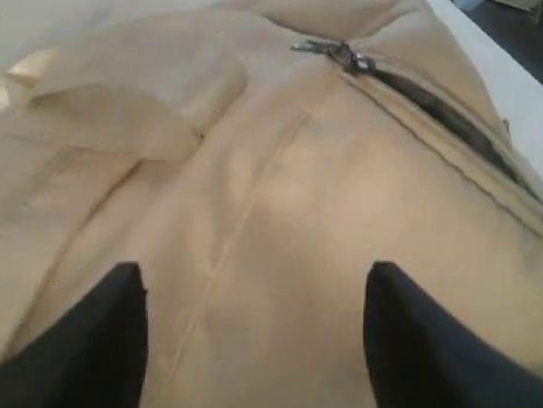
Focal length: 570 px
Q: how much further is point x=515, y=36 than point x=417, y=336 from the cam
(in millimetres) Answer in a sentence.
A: Along the viewing axis, point x=515, y=36 lies beyond point x=417, y=336 by 2138 millimeters.
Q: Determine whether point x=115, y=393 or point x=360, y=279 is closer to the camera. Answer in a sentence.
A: For point x=115, y=393 versus point x=360, y=279, closer to the camera is point x=115, y=393.
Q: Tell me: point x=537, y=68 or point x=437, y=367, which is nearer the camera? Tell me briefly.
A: Depth-wise, of point x=537, y=68 and point x=437, y=367, the nearer is point x=437, y=367.
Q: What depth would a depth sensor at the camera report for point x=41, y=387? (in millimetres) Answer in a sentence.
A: The estimated depth of point x=41, y=387 from the camera is 75 millimeters.
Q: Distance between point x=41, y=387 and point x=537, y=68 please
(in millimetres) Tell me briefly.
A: The straight-line distance between point x=41, y=387 and point x=537, y=68 is 2456 millimeters.
